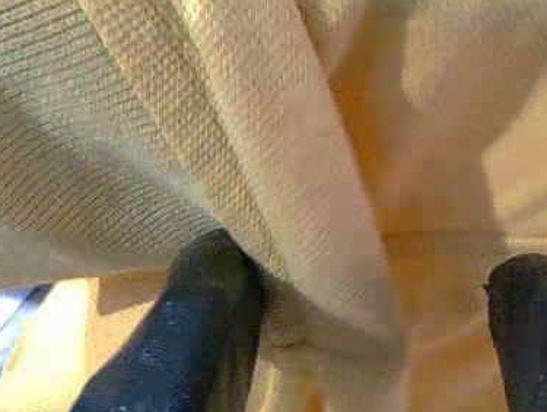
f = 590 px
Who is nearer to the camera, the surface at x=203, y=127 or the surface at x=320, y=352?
The surface at x=203, y=127.
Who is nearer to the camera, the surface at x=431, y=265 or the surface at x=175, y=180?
The surface at x=175, y=180.
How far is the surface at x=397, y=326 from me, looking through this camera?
0.093 m.
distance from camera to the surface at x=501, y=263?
0.098 m.
